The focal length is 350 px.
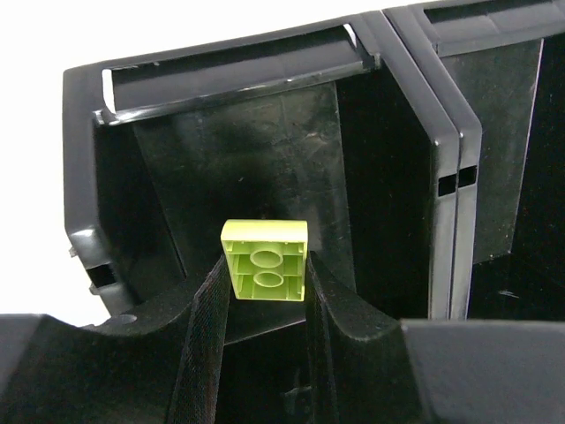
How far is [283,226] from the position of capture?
127 mm

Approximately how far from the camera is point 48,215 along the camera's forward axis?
0.164 meters

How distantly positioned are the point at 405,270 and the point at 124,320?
0.386ft

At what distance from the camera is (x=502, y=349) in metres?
0.032

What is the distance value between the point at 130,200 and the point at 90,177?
29 mm

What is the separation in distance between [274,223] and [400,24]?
8.5cm

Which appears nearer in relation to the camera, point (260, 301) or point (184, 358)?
point (184, 358)

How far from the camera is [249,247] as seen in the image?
5.06 inches

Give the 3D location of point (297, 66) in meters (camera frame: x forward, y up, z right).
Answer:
(0.120, 0.051, 0.005)

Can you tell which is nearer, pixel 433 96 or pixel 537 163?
pixel 433 96

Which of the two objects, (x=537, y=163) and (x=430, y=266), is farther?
(x=537, y=163)

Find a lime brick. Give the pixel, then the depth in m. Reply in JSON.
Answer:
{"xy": [265, 259], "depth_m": 0.134}

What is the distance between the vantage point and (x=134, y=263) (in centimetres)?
11.6

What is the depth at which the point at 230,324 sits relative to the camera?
0.706 feet

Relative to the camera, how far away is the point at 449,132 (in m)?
0.106

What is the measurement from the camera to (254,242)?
0.420 feet

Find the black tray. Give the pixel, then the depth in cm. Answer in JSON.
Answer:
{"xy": [237, 149], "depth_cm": 16.9}

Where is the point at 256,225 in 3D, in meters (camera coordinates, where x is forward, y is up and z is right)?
(0.127, -0.004, -0.009)

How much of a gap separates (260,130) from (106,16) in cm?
7.8
